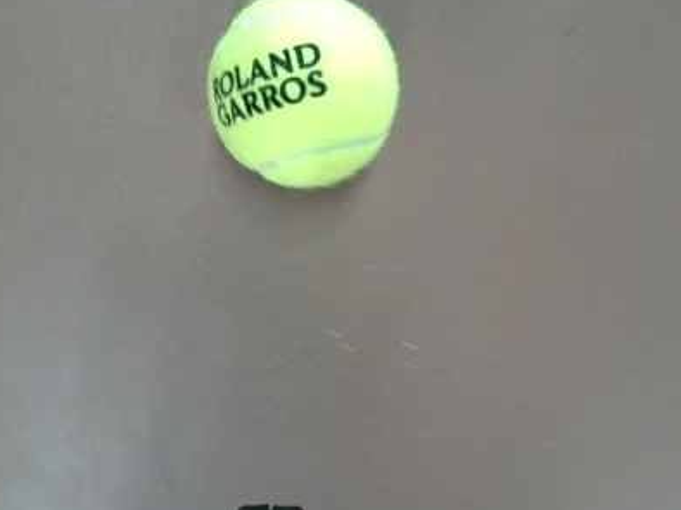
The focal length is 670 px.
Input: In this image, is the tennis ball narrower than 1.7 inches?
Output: No
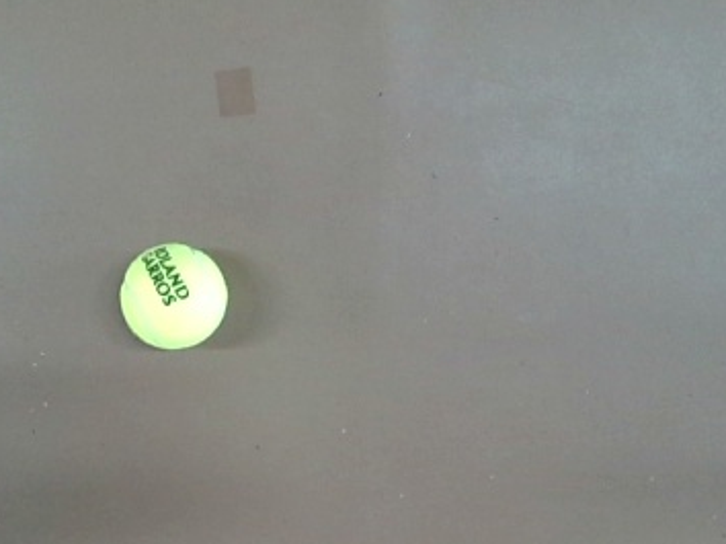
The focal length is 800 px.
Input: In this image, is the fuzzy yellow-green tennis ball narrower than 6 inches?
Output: Yes
